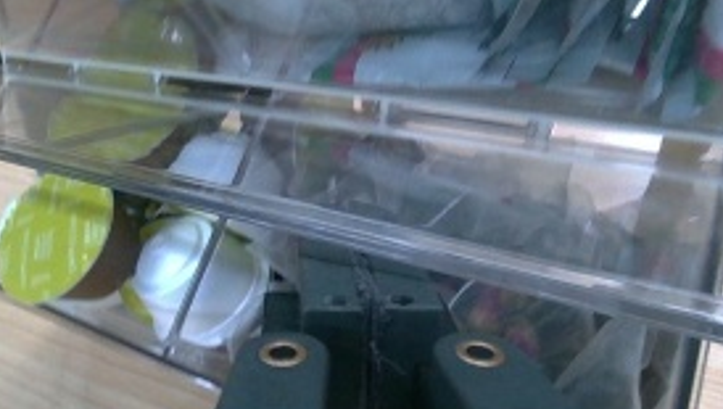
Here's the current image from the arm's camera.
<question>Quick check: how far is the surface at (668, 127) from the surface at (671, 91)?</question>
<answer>8 mm</answer>
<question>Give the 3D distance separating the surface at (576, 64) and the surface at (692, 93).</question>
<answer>24 mm</answer>
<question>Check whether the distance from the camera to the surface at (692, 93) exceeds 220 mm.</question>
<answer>no</answer>
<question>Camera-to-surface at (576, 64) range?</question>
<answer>140 mm</answer>
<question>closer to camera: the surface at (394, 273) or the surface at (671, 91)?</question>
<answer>the surface at (394, 273)</answer>
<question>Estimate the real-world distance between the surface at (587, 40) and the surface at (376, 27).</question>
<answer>49 mm</answer>
